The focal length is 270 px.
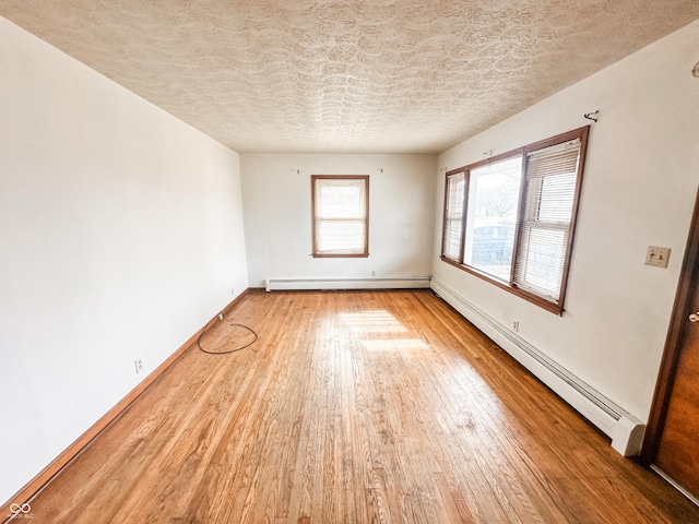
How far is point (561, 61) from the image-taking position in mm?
1716

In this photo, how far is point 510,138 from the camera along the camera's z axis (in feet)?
9.16

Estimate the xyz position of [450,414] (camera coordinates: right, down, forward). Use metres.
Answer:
(0.73, 1.10, 1.96)

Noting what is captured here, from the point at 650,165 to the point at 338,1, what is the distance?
191 centimetres

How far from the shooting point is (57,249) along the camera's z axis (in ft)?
5.03

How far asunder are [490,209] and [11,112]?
13.0ft

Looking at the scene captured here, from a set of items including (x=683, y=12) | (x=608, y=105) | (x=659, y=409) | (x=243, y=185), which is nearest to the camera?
(x=683, y=12)

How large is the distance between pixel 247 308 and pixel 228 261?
2.53 ft

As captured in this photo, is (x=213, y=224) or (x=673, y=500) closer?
(x=673, y=500)

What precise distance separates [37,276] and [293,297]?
333cm

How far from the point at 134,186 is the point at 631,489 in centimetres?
374

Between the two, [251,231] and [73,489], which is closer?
[73,489]

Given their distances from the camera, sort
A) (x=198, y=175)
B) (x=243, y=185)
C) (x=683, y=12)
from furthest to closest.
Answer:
(x=243, y=185)
(x=198, y=175)
(x=683, y=12)

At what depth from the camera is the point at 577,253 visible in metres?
2.03

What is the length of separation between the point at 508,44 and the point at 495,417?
238 cm

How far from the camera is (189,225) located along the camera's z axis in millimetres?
3018

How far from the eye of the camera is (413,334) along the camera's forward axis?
10.6ft

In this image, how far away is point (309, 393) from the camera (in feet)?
7.20

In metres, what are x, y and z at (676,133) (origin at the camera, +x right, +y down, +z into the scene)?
(1.73, -0.68, 1.43)

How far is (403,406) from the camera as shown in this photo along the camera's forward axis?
2.04m

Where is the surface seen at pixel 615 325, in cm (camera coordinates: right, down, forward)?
(172, 41, 175)

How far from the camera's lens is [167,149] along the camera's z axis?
2623 mm
